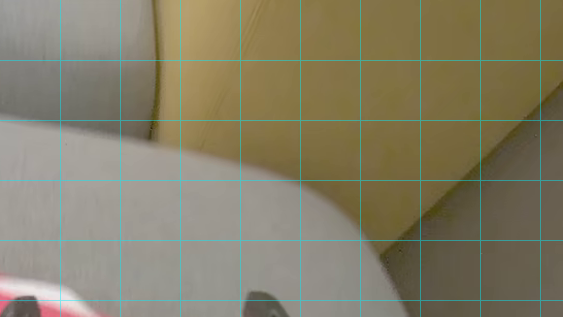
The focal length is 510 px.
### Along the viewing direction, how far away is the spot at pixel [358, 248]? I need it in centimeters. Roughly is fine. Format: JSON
{"estimate_cm": 40}

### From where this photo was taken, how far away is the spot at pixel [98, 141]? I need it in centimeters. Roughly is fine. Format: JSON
{"estimate_cm": 34}

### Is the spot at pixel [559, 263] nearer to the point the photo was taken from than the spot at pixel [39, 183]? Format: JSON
{"estimate": false}

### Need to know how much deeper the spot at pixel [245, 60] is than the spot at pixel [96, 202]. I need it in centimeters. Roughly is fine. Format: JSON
{"estimate_cm": 17}

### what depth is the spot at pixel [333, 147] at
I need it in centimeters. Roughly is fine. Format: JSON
{"estimate_cm": 50}

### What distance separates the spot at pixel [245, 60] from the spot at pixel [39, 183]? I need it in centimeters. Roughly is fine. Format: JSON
{"estimate_cm": 23}

